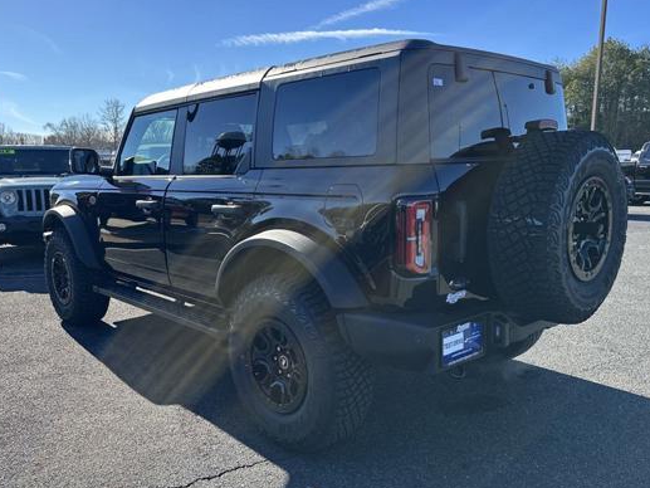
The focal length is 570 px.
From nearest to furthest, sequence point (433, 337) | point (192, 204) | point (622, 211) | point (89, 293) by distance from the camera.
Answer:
point (433, 337) → point (622, 211) → point (192, 204) → point (89, 293)

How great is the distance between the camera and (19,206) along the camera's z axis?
783 cm

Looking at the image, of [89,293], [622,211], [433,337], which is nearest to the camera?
[433,337]

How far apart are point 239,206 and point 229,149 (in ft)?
1.58

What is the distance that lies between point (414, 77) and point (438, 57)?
194 millimetres

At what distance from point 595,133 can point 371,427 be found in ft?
6.38

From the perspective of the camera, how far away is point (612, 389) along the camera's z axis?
12.3ft

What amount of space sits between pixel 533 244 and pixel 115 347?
11.4 feet

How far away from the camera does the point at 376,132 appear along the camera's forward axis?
273 cm

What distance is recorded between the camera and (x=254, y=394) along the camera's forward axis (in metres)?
3.15

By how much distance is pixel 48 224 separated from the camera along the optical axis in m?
5.40

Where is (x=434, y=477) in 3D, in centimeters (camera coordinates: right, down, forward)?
(52, 112, 273)

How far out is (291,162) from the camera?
3133mm

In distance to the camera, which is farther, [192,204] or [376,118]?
[192,204]

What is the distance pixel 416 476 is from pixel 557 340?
2548 mm

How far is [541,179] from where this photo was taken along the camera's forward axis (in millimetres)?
2553

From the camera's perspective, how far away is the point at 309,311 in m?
2.80

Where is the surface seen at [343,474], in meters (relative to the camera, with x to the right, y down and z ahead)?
(0.09, 1.12, 2.75)

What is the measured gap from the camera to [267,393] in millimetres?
3109

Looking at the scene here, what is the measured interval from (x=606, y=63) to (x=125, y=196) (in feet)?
145

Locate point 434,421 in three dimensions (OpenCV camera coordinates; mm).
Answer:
(635, 1035, 3321)

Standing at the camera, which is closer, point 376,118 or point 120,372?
point 376,118

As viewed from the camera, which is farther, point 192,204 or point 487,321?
point 192,204
